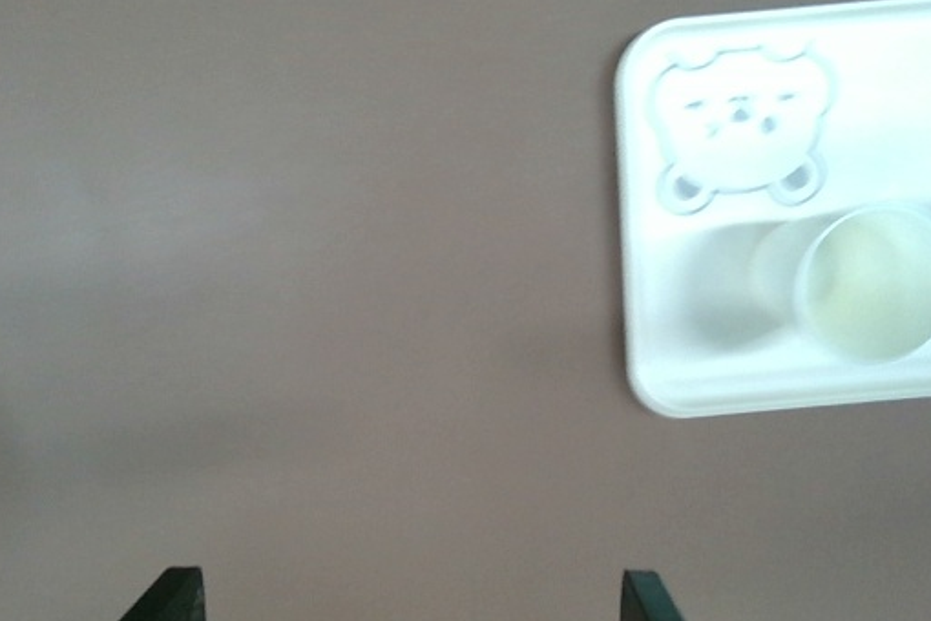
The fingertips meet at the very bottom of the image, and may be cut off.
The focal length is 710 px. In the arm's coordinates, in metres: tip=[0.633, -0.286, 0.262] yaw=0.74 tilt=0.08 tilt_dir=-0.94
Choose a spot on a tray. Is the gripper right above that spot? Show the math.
Tray: at (891, 75)
Spot straight below the gripper: (443, 369)
Error right in the image ≈ 0.252 m
Error up in the image ≈ 0.162 m
Image right, in the arm's axes = (cos(yaw), sin(yaw)) = (cos(0.74), sin(0.74)) = (0.738, 0.674)
Image up, in the arm's axes = (-sin(yaw), cos(yaw)) = (-0.674, 0.738)
Move = error right · image right + error up · image up = 0.252 · (0.738, 0.674) + 0.162 · (-0.674, 0.738) = (0.077, 0.289) m
Goal = tip + move = (0.633, -0.286) + (0.077, 0.289) = (0.710, 0.003) m
Distance to move = √(0.077² + 0.289²) = 0.299 m
Lined up (within 0.02 m)? 0.299 ≥ 0.02, so no
